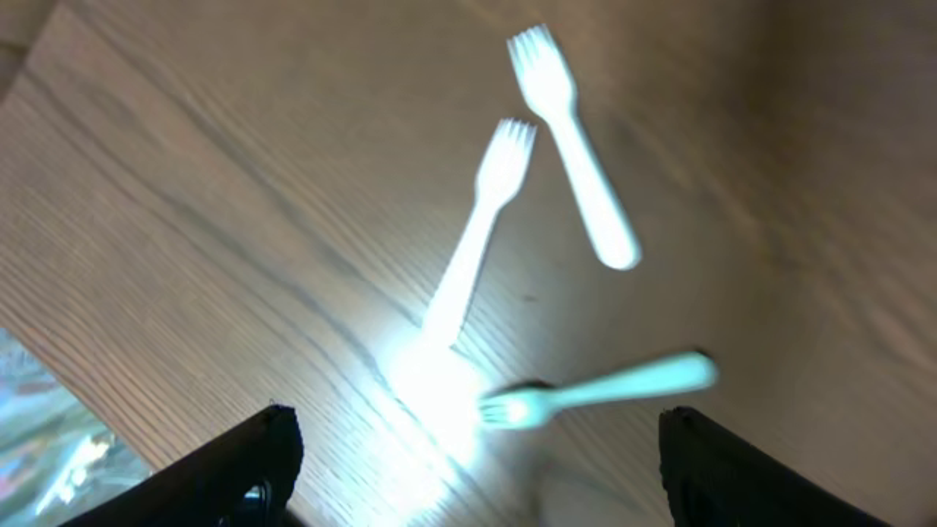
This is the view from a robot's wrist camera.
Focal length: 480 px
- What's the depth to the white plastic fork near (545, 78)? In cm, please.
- Roughly 30.9cm from the viewpoint.
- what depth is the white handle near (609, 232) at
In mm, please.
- The camera is 311mm from the white handle near (609, 232).
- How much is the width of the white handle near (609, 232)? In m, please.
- 0.023m
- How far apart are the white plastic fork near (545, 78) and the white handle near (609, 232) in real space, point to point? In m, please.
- I get 0.109m.
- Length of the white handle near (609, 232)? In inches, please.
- It's 4.3in long.
